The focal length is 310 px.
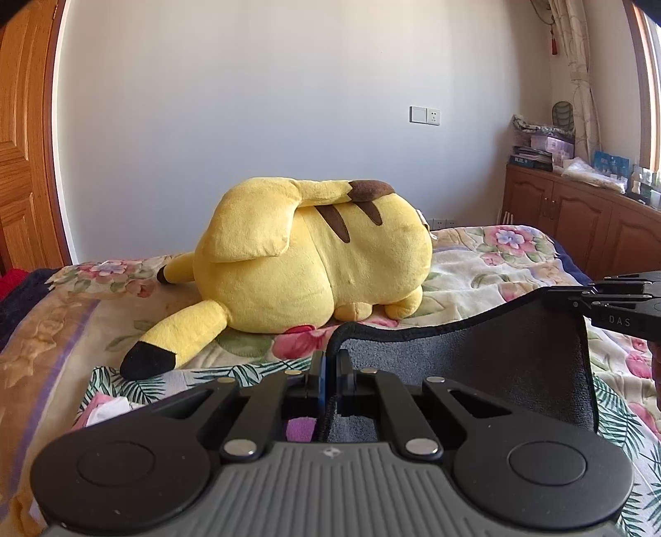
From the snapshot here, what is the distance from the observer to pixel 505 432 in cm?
6.0

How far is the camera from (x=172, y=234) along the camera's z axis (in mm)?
1313

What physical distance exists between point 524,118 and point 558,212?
642mm

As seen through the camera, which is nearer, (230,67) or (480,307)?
(480,307)

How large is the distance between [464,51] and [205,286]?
168.4 centimetres

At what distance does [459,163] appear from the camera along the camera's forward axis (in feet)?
4.732

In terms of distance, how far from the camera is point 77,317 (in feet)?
1.304

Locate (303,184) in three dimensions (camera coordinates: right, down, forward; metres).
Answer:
(-0.045, -0.148, 0.426)

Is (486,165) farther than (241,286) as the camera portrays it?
Yes

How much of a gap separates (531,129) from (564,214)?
526 mm

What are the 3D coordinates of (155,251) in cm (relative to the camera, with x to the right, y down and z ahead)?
(-87.6, -17.1, 132.9)

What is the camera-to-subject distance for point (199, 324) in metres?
0.363

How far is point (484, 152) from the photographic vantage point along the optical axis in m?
1.434

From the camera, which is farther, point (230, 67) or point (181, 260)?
point (230, 67)

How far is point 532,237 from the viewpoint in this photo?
0.793 meters

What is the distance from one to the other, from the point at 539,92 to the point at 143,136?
86.90 inches

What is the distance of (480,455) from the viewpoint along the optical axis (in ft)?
0.176
